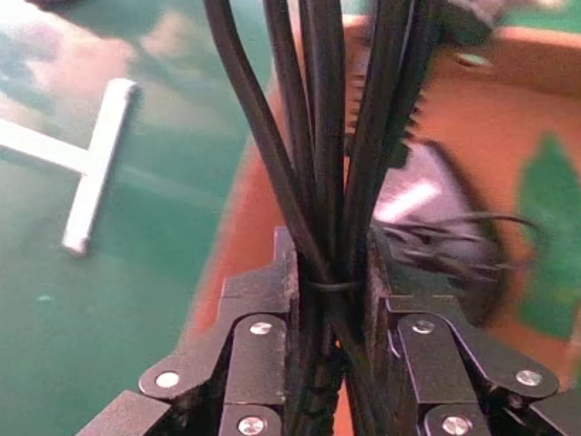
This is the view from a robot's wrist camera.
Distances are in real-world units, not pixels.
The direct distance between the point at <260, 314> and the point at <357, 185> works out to 38 millimetres.
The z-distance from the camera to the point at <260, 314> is 122 millimetres.
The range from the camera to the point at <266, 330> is 117 millimetres.
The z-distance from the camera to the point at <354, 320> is 151 millimetres.
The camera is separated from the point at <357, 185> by 140 millimetres.
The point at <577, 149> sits 299 millimetres from the camera.
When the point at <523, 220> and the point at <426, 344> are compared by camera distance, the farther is the point at <523, 220>.
